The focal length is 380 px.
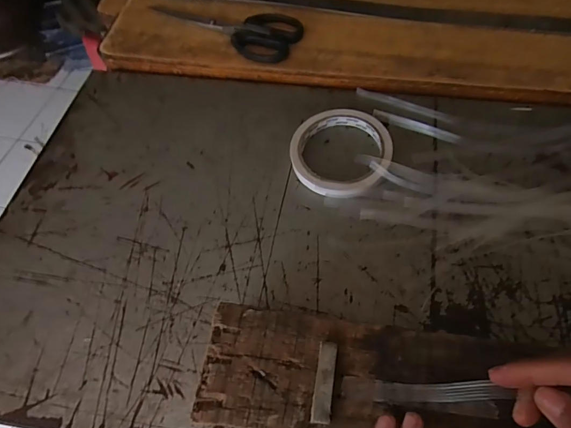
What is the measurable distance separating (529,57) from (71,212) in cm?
48.1

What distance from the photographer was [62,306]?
331 mm

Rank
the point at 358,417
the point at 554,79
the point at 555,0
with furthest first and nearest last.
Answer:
the point at 555,0
the point at 554,79
the point at 358,417

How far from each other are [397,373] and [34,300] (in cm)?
29.6

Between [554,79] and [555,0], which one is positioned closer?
[554,79]

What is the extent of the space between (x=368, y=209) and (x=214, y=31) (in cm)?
28.6

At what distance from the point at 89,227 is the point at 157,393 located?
165 millimetres

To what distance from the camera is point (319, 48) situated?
0.423 meters

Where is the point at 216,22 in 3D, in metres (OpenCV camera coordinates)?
(-0.078, -0.223, 0.457)

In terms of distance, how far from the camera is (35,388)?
304 mm

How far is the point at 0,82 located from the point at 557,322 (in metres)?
2.171

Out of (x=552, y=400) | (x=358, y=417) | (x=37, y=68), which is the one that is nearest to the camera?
(x=552, y=400)

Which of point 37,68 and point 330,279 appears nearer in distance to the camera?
point 330,279

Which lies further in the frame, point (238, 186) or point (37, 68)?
point (37, 68)

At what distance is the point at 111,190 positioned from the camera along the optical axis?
0.382 metres

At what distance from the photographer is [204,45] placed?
44.8cm

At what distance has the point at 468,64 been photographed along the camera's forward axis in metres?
0.387

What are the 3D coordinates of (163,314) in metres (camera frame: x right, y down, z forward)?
(-0.095, 0.080, 0.315)

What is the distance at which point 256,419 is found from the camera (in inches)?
8.90

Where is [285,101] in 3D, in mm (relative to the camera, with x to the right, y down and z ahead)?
(2, -121, 412)

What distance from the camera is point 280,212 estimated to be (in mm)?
345

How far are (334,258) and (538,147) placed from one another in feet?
0.740

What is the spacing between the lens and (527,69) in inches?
14.55
